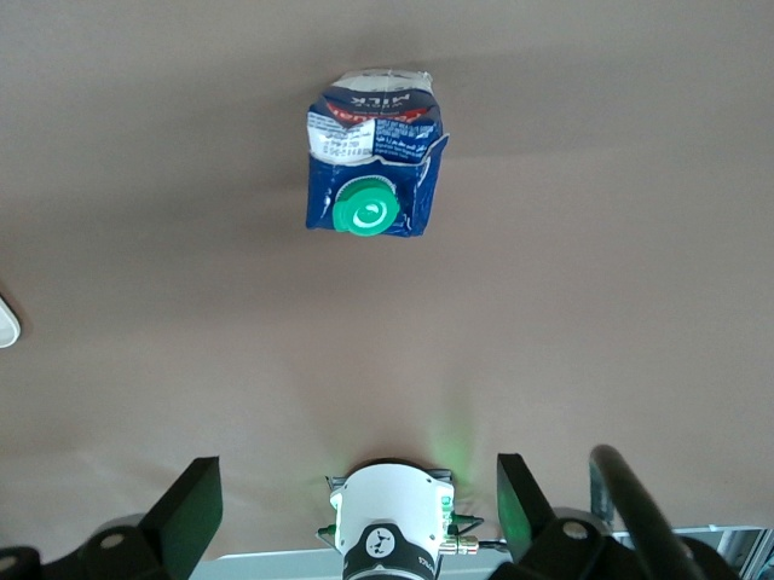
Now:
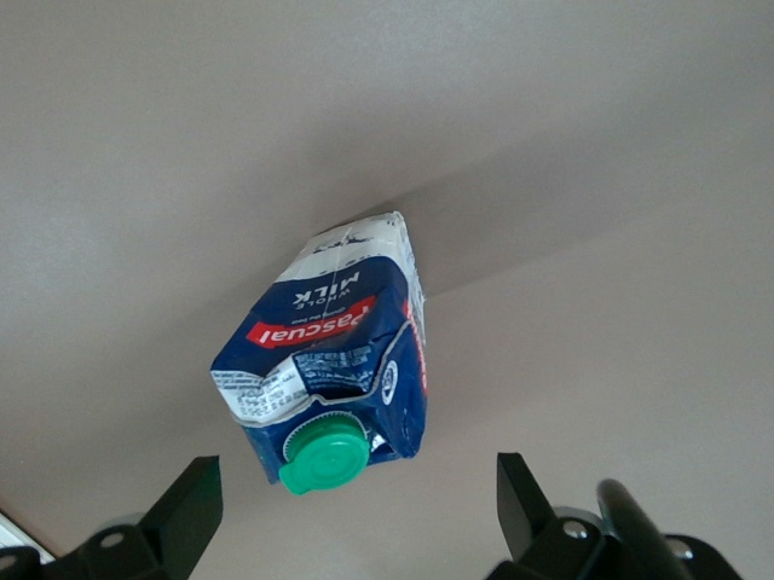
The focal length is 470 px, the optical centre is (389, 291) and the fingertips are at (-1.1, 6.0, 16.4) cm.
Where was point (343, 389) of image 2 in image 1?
[400, 157]
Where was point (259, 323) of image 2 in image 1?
[328, 104]
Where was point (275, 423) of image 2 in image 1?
[345, 165]
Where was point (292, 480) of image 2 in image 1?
[341, 215]
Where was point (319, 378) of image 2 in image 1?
[385, 144]
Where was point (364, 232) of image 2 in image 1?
[406, 74]
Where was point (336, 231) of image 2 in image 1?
[375, 71]
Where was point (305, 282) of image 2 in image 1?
[358, 92]
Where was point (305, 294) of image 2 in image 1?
[360, 99]
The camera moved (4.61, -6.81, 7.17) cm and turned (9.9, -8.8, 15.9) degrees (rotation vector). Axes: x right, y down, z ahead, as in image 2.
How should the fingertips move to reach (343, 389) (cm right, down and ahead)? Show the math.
Match in image 1: (400, 157)
Lens distortion: small
With the camera's turn undone = (400, 157) rotated by (-9.9, 8.8, -15.9) degrees = (445, 232)
Disparity in y = 232 − 389 = -157 px
Pixels from centre = 232 − 291 = -59 px
Depth = (focal length × move down − pixels from centre × move ahead) / disparity = (470 × (-6.81) − (-59) × 7.17) / (-157) = (-3200.7 − (-423.03)) / (-157) = -2777.67 / (-157) = 17.7 cm
Right of the camera = (x − centre x) × depth / focal length = (343 − 389) × 17.7 / 470 = -1.7 cm
Down from the camera = (y − centre y) × depth / focal length = (389 − 291) × 17.7 / 470 = 3.7 cm
From the fingertips = (right, down, depth) − fingertips = (-1.7, 3.7, 17.7) − (-1.1, 6.0, 16.4) = (-0.6, -2.3, 1.3) cm
If I closed now, would that point be between the fingertips? no
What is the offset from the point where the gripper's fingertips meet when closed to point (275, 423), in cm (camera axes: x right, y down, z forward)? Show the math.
Match in image 1: (345, 165)
Lens distortion: small
With the camera's turn undone = (345, 165) rotated by (-9.9, 8.8, -15.9) degrees = (396, 255)
Disparity in y = 255 − 423 = -168 px
Pixels from centre = 255 − 291 = -36 px
Depth = (focal length × move down − pixels from centre × move ahead) / disparity = (470 × (-6.81) − (-36) × 7.17) / (-168) = (-3200.7 − (-258.12)) / (-168) = -2942.58 / (-168) = 17.5 cm
Right of the camera = (x − centre x) × depth / focal length = (275 − 389) × 17.5 / 470 = -4.2 cm
Down from the camera = (y − centre y) × depth / focal length = (423 − 291) × 17.5 / 470 = 4.9 cm
From the fingertips = (right, down, depth) − fingertips = (-4.2, 4.9, 17.5) − (-1.1, 6.0, 16.4) = (-3.1, -1.1, 1.1) cm
If I closed now, would that point be between the fingertips? maybe
